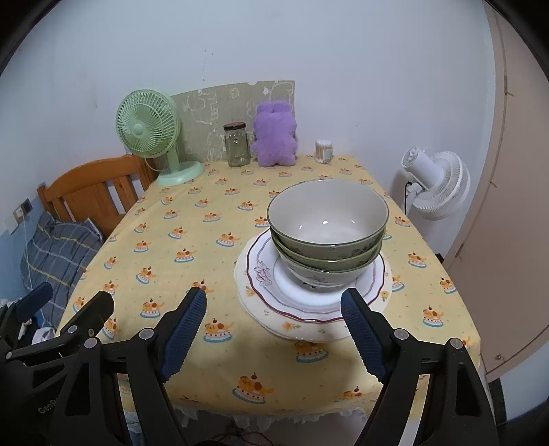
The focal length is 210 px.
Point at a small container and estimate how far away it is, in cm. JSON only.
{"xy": [237, 148], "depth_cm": 62.1}
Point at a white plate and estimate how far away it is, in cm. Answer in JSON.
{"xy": [292, 297], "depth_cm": 24.9}
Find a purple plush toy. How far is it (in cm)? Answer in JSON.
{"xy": [275, 146], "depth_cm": 60.2}
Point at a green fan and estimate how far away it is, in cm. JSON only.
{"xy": [147, 118], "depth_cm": 41.9}
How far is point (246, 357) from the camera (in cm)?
21.4
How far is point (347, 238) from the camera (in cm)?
24.4
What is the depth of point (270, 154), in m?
0.618
